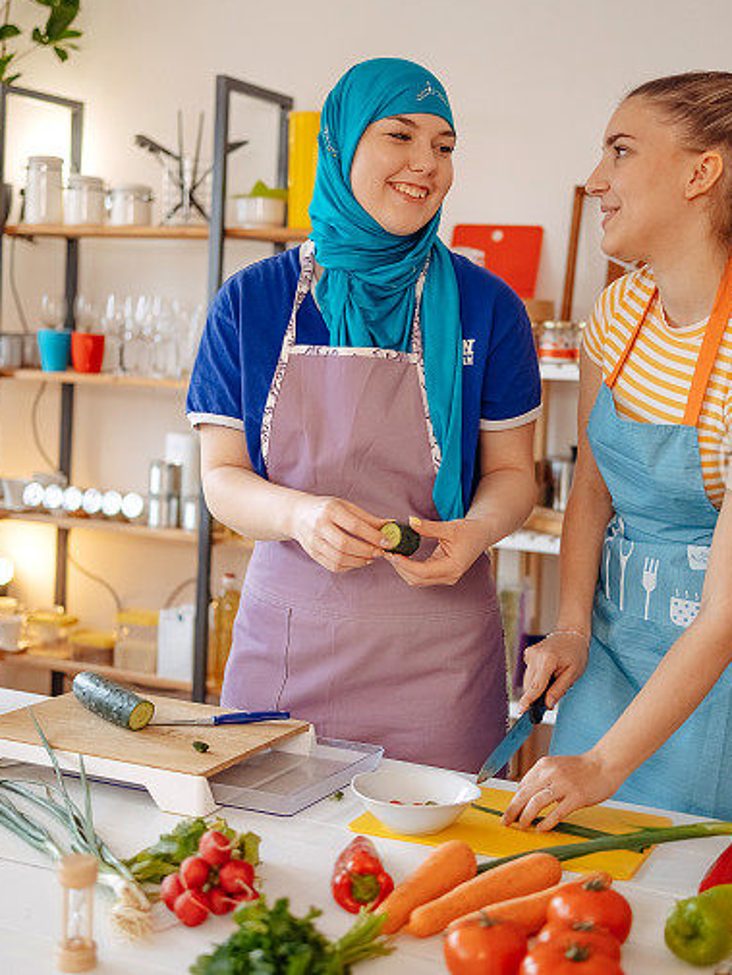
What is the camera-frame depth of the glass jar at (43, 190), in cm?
411.7
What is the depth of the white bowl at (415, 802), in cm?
158.2
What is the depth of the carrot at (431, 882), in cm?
131.0
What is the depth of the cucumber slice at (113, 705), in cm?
174.2
